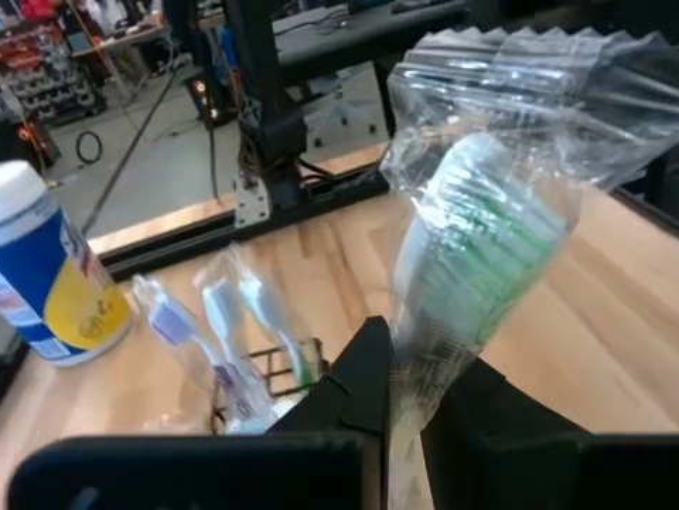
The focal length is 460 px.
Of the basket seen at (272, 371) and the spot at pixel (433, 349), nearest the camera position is the spot at pixel (433, 349).
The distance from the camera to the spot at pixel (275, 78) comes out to 21.5 inches.
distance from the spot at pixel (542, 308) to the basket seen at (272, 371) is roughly 10.0 inches
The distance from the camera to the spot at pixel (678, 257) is 16.0 inches.
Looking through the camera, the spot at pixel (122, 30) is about 147.5 inches away.
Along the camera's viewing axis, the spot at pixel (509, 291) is 3.1 inches out.
